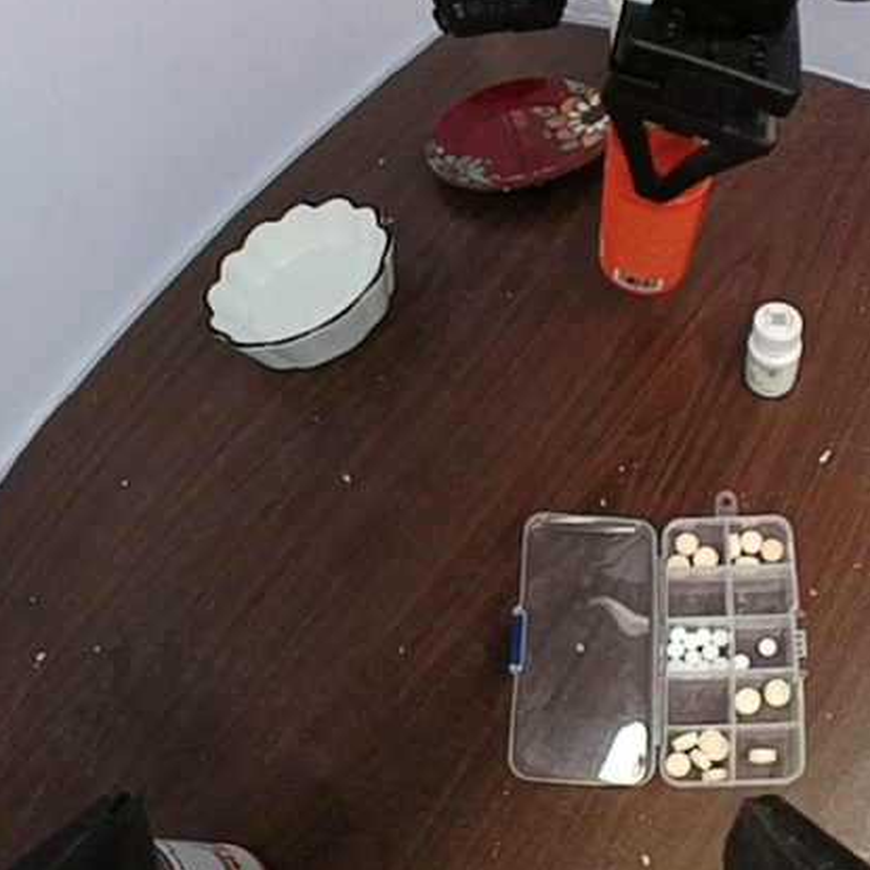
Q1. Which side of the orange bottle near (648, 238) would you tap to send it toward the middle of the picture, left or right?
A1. right

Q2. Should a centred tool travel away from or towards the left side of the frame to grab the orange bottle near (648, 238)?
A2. away from

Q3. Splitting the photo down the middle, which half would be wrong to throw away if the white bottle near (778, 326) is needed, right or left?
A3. right

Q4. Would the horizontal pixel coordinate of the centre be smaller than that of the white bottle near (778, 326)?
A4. yes

